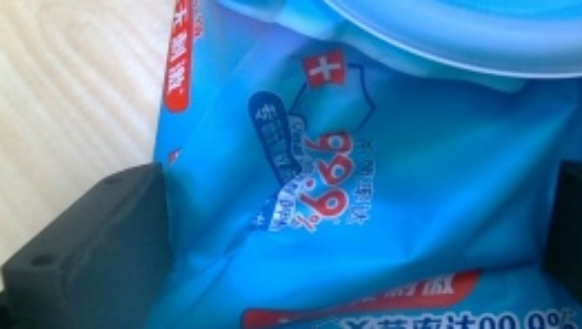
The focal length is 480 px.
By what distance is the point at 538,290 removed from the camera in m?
0.089

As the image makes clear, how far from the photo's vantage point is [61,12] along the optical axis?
171 millimetres

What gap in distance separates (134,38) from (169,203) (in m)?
0.092

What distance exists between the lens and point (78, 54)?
0.535 feet

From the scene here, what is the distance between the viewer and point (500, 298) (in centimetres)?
8.8

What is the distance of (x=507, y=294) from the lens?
3.47 inches

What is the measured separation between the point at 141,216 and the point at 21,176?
3.28 inches

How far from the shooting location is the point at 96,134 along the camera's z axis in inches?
5.94

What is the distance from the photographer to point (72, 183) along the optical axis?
14.5cm

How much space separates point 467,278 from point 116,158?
0.106m

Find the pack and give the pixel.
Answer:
[376, 167]

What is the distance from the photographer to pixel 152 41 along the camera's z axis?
0.165m

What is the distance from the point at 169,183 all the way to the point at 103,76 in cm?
8.2

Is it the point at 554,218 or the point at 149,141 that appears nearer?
the point at 554,218

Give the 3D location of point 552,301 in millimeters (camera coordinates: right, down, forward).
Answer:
(49, 26, 89)

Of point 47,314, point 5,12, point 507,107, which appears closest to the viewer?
point 47,314

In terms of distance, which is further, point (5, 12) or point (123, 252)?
point (5, 12)

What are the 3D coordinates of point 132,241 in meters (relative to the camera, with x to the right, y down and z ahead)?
(-0.026, 0.012, 0.080)
